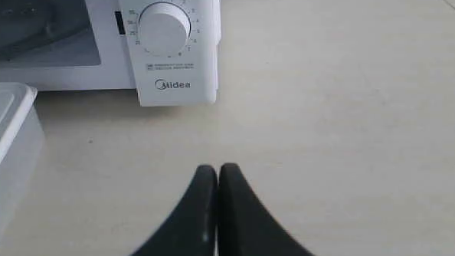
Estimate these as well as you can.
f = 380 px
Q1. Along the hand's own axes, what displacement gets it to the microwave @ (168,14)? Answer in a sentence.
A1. The move that takes the tool tip to the microwave @ (168,14), in its own frame, is 4.1 centimeters left, 2.1 centimeters up and 22.3 centimeters forward.

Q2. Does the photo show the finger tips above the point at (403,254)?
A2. Yes.

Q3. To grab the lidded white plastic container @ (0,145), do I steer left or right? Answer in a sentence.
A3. To bring the tool in line with the lidded white plastic container @ (0,145), nudge it left.

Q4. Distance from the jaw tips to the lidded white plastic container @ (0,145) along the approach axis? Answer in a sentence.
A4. Counting only the direction the gripper points, the lidded white plastic container @ (0,145) is ahead of the jaw tips by 16.6 centimeters.

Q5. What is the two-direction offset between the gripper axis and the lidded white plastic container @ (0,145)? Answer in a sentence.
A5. In gripper coordinates, pointing the fingers straight at the lidded white plastic container @ (0,145) calls for a shift of 17.0 centimeters left and 7.2 centimeters down.

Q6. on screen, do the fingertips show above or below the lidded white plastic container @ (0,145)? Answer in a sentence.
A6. In the camera image, the fingertips are below the lidded white plastic container @ (0,145).

